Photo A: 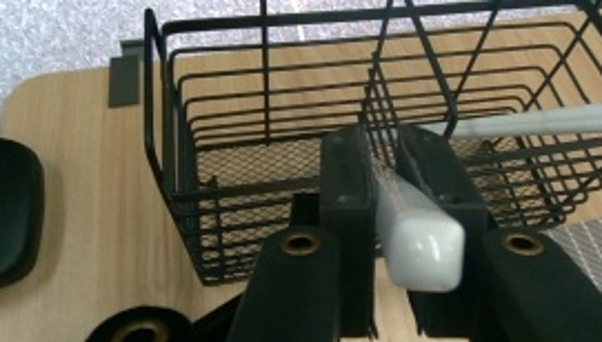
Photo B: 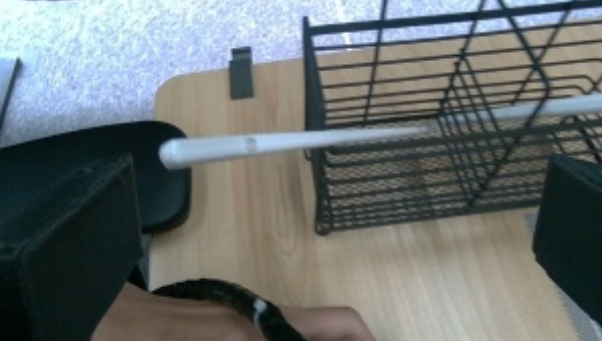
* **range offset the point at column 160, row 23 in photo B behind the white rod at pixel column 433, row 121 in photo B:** 40.1 in.
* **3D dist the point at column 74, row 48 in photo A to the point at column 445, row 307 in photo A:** 50.8 in.
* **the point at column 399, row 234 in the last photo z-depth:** 12.4 in.
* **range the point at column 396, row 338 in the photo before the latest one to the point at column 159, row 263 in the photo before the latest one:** 5.5 in.
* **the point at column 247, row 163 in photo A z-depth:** 12.3 in.
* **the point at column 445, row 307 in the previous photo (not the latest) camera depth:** 3.1 in.
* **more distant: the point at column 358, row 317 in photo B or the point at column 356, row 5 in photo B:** The point at column 356, row 5 in photo B.
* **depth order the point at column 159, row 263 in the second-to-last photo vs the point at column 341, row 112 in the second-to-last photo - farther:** The point at column 341, row 112 in the second-to-last photo.
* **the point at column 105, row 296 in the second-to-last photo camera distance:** 10.8 in.
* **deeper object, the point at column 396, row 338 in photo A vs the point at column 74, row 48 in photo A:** The point at column 74, row 48 in photo A.
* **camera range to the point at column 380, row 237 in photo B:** 12.4 in.
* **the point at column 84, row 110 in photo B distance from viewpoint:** 46.4 in.
